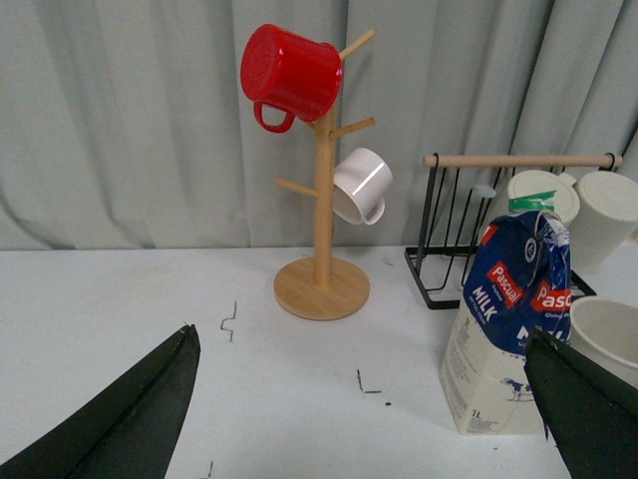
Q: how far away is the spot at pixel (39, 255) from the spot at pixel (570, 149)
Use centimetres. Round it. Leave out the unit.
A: 77
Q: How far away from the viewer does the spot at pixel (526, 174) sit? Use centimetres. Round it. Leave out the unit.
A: 44
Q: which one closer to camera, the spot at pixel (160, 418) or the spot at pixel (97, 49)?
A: spot at pixel (160, 418)
